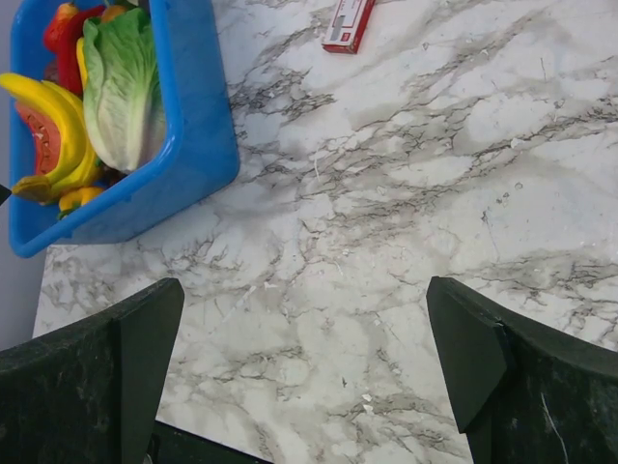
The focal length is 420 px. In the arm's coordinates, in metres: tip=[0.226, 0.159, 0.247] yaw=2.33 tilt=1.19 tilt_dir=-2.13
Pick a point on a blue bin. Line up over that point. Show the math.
Blue bin: at (194, 164)
Going straight down, the gripper lands at: (465, 312)
Offset right in the picture ≈ -0.236 m
Offset up in the picture ≈ 0.154 m
Picture right, in the arm's axes = (cos(yaw), sin(yaw)) = (cos(2.33), sin(2.33)) = (-0.688, 0.725)
Picture up, in the arm's axes = (-sin(yaw), cos(yaw)) = (-0.725, -0.688)
Move = offset right × picture right + offset up × picture up = -0.236 × (-0.688, 0.725) + 0.154 × (-0.725, -0.688) = (0.051, -0.277) m
New position = tip + move = (0.226, 0.159) + (0.051, -0.277) = (0.277, -0.118) m
Length of the move = √(0.051² + (-0.277)²) = 0.282 m
Lined up before the move (within 0.02 m)? 0.282 ≥ 0.02, so no
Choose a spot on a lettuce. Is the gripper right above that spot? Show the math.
Lettuce: at (124, 113)
Going straight down, the gripper lands at: (465, 312)
Offset right in the picture ≈ -0.303 m
Offset up in the picture ≈ 0.213 m
Picture right, in the arm's axes = (cos(yaw), sin(yaw)) = (cos(2.33), sin(2.33)) = (-0.688, 0.725)
Picture up, in the arm's axes = (-sin(yaw), cos(yaw)) = (-0.725, -0.688)
Move = offset right × picture right + offset up × picture up = -0.303 × (-0.688, 0.725) + 0.213 × (-0.725, -0.688) = (0.054, -0.366) m
New position = tip + move = (0.226, 0.159) + (0.054, -0.366) = (0.280, -0.207) m
Length of the move = √(0.054² + (-0.366)²) = 0.370 m
Lined up (within 0.02 m)? 0.370 ≥ 0.02, so no
